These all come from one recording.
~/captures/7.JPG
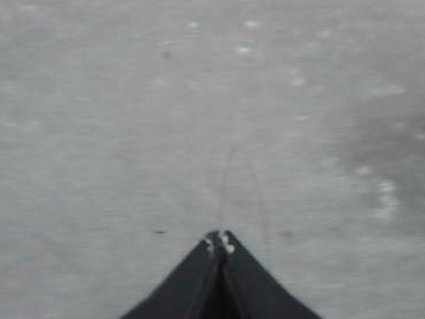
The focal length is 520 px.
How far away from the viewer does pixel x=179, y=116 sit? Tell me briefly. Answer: About 42.1 centimetres from the camera.
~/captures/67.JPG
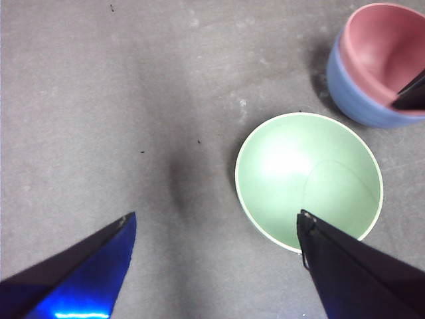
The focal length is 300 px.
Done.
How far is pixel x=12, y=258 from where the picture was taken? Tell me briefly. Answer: Approximately 34.6 centimetres.
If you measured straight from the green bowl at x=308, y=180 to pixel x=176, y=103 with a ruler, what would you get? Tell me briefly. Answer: Approximately 20.6 centimetres.
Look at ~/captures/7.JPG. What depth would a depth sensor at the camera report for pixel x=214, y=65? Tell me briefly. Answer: Close to 50.0 centimetres.
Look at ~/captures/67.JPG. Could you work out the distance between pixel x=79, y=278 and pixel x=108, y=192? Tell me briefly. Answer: The distance is about 32.1 centimetres.
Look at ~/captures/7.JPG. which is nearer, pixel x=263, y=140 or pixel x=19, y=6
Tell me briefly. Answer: I'd say pixel x=263, y=140.
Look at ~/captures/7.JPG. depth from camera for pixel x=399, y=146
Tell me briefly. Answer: About 39.3 centimetres.
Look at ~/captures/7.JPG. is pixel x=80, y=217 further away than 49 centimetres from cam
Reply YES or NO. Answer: NO
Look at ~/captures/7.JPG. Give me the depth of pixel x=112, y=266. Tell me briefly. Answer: Roughly 29.1 centimetres.
